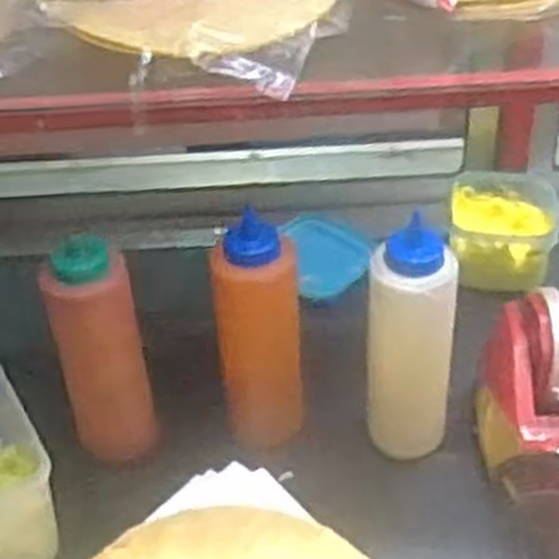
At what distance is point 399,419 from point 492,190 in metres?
0.29

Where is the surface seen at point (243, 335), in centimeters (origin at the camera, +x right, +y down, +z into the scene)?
(-2.6, 3.9, 71.0)

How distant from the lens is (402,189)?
3.324ft

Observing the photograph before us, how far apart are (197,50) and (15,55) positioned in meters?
0.14

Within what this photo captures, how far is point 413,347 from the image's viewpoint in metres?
0.70

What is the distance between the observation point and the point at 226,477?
763 millimetres

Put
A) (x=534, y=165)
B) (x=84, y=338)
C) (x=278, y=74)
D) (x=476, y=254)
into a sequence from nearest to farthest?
1. (x=278, y=74)
2. (x=84, y=338)
3. (x=476, y=254)
4. (x=534, y=165)

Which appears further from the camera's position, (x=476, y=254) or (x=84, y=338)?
(x=476, y=254)

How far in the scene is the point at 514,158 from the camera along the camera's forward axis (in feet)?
3.16

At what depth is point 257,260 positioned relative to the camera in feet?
2.24

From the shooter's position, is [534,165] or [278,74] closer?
[278,74]

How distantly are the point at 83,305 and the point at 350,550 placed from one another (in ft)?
0.82

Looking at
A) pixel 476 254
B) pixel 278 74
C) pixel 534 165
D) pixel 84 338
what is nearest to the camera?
pixel 278 74

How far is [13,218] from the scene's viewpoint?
102.6 cm

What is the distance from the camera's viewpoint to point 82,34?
0.65 m

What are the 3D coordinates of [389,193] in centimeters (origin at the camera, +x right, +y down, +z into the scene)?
(11.4, -8.9, 101.7)

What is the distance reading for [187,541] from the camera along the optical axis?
0.73 meters

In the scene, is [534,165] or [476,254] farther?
[534,165]

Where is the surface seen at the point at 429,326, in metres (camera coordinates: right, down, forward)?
(0.102, 0.032, 0.676)

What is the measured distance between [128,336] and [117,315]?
0.02 metres

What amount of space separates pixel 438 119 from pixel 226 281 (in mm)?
380

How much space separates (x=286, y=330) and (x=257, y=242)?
7.1 centimetres

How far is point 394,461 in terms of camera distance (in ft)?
2.50
